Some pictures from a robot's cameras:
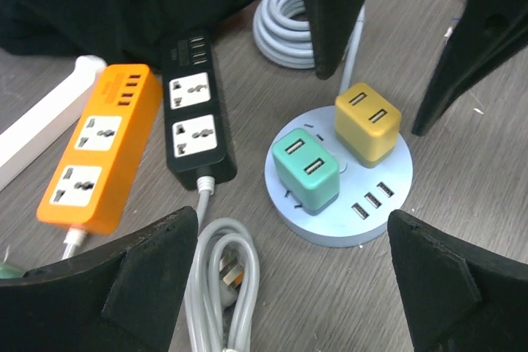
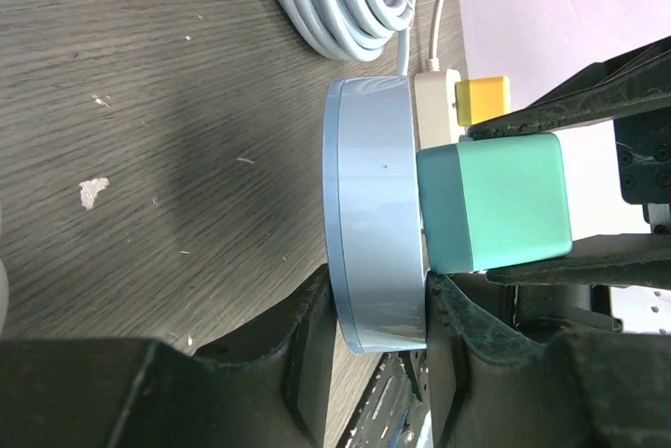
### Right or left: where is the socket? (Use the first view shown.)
left

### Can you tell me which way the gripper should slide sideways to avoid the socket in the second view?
left

